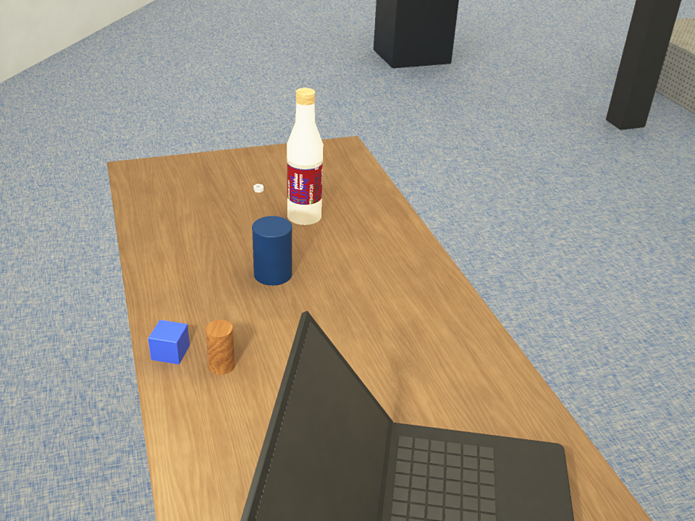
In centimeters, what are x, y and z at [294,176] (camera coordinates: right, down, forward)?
(-8.9, -14.0, 124.9)

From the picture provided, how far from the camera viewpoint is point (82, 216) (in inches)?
103.63

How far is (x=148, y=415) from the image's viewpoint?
3.015 ft

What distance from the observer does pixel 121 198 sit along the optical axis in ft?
4.414

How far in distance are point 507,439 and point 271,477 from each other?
352mm

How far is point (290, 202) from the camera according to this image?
1.285m

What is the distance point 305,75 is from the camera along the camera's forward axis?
12.578 ft

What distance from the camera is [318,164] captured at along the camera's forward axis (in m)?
1.244

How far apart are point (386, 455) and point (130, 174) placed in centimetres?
81.8

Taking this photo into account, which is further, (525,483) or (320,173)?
(320,173)

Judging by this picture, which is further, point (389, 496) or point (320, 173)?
point (320, 173)

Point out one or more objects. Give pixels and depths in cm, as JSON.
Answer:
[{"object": "cylinder", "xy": [220, 346], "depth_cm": 95.6}, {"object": "bottle", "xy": [305, 163], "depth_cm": 122.9}]

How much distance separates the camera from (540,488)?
83.7cm

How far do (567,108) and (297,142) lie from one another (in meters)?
2.708

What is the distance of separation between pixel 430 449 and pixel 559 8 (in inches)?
187.88

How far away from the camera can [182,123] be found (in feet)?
10.829

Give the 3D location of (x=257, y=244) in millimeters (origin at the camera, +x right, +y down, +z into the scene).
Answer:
(-134, -23, 1114)

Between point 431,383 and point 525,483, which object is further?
point 431,383
